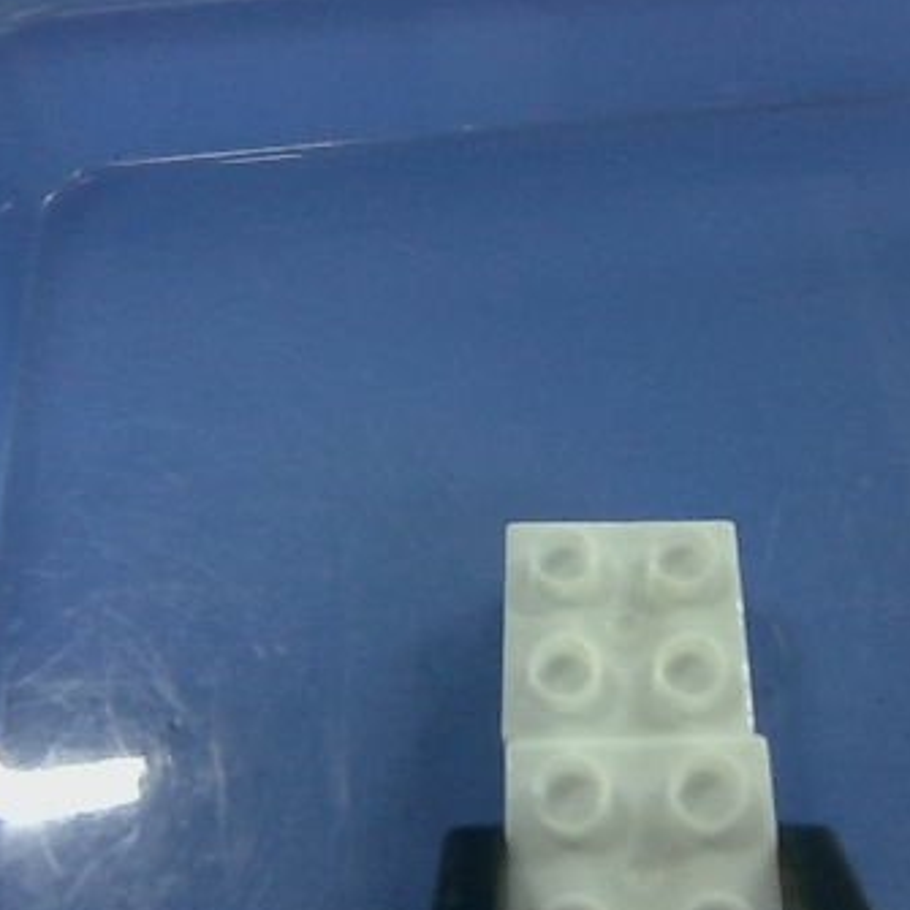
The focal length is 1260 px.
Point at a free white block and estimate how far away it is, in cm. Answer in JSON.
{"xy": [623, 628], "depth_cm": 16.8}
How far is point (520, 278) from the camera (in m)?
0.230
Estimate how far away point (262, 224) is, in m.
0.237
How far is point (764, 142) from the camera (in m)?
0.249
